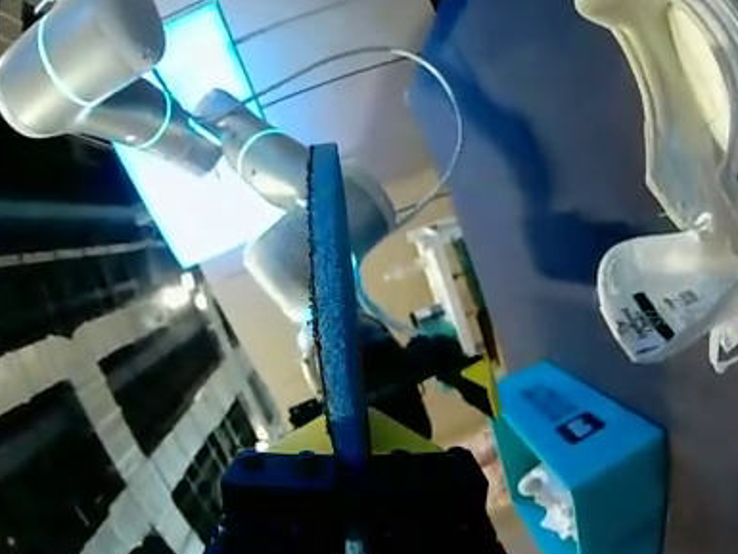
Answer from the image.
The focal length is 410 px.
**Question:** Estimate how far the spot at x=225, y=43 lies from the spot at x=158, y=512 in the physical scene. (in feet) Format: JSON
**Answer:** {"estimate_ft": 17.4}

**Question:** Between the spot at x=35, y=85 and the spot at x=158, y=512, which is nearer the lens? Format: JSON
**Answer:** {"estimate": "spot at x=35, y=85"}

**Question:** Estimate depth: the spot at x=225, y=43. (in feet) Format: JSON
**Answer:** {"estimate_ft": 4.3}

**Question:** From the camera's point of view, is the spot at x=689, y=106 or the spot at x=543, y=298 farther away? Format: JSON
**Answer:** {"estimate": "spot at x=543, y=298"}

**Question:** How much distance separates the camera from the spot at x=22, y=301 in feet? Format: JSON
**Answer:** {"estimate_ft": 11.1}

